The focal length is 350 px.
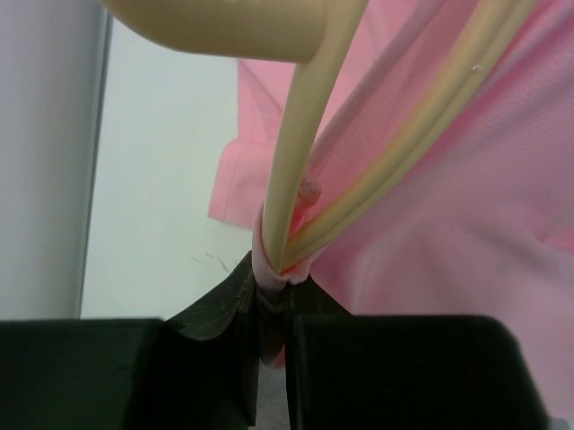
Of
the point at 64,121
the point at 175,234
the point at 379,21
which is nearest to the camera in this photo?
the point at 379,21

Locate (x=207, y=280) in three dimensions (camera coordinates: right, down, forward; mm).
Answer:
(-92, 73, 392)

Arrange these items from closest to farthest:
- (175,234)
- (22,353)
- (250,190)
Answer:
1. (22,353)
2. (250,190)
3. (175,234)

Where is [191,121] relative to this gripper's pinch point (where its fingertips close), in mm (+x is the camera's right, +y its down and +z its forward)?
(-95, -115, 211)

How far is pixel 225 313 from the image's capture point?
82mm

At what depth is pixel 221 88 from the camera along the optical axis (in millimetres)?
336

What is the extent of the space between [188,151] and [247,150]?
3.83 inches

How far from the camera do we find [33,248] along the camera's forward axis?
0.486 m

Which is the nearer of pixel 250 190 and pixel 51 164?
pixel 250 190

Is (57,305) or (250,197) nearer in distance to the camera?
(250,197)

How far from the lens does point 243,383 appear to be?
7.3cm

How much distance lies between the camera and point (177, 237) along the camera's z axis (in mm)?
401

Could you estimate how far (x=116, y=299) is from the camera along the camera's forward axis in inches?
18.76

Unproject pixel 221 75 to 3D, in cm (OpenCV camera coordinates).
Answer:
(-6.6, -13.3, 33.4)

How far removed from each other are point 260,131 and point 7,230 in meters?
0.377

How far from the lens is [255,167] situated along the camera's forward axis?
30.6cm

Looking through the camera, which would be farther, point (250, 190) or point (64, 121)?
point (64, 121)

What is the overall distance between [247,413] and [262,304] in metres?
0.034

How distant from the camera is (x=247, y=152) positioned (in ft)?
0.996

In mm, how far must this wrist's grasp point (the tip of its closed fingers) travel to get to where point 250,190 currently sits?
175

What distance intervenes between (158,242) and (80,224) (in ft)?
0.541

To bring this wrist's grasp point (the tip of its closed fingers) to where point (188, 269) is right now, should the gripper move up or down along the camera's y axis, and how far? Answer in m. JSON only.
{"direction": "down", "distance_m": 0.043}

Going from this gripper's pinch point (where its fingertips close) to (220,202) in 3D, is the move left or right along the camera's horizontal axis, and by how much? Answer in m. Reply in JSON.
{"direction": "left", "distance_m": 0.059}

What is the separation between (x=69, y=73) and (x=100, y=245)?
0.219m

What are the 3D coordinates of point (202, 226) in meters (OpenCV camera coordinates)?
(-0.095, 0.012, 0.380)

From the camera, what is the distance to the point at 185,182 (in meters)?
0.380

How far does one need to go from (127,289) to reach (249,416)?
434mm
